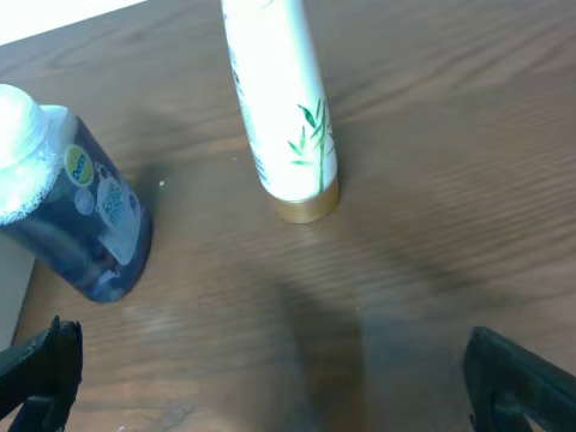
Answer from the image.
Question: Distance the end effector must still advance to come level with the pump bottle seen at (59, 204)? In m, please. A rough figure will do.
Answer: 0.10 m.

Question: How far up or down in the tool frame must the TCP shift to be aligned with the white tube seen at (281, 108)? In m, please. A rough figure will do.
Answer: 0.04 m up.

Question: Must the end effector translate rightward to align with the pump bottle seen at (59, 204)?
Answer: No.

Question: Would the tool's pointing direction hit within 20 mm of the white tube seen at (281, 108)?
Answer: No.

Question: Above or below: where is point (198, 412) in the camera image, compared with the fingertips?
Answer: Below.

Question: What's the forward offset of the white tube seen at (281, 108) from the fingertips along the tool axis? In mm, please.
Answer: 115 mm.

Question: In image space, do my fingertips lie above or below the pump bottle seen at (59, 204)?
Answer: Below.

